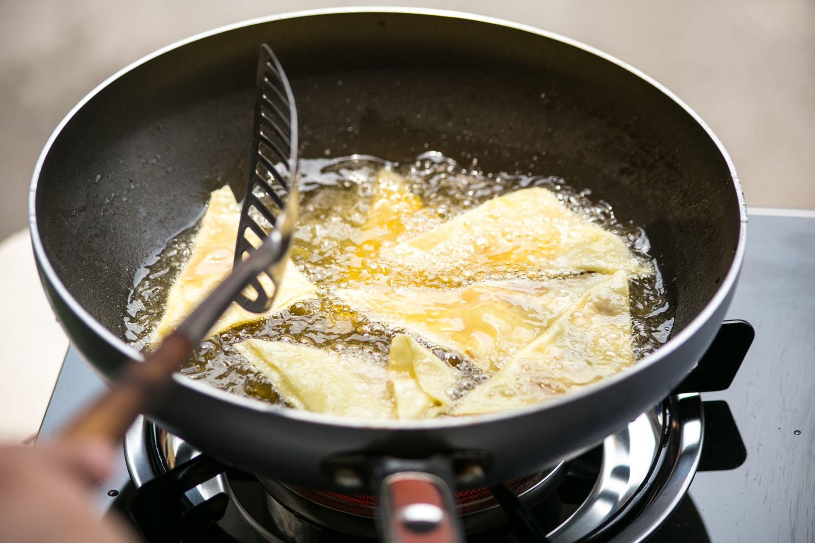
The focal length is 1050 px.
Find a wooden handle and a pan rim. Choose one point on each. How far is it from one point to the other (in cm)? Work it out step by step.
Wooden handle: pixel (130, 392), depth ~ 37.2 cm
Pan rim: pixel (361, 422), depth ~ 41.5 cm
Gap across the image ~ 8.2 cm
Depth gap = 41.5 - 37.2 = 4.3 cm
Distance = sqrt(gap across the image**2 + depth gap**2) = sqrt(8.2**2 + 4.3**2) = 9.3 cm
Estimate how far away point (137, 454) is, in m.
0.568
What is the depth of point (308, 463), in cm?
43.4
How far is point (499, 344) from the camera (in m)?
0.594
